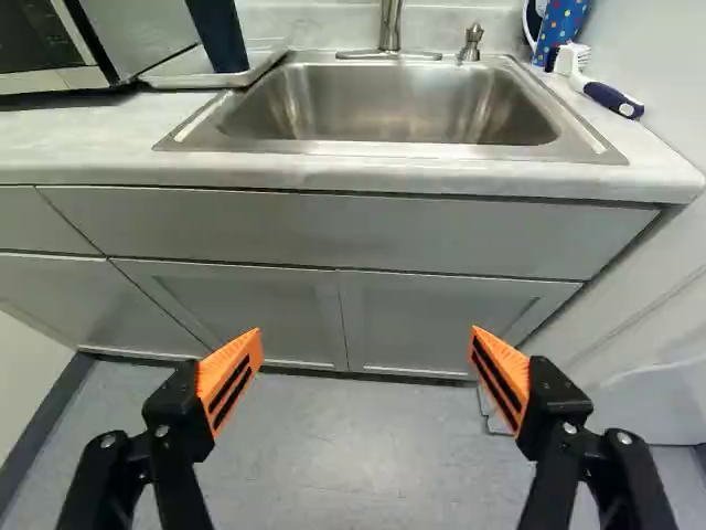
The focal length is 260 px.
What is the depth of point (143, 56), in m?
0.49
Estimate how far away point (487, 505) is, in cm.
78.8
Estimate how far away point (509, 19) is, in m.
0.63
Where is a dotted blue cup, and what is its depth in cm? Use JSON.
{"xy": [565, 16], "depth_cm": 51.4}
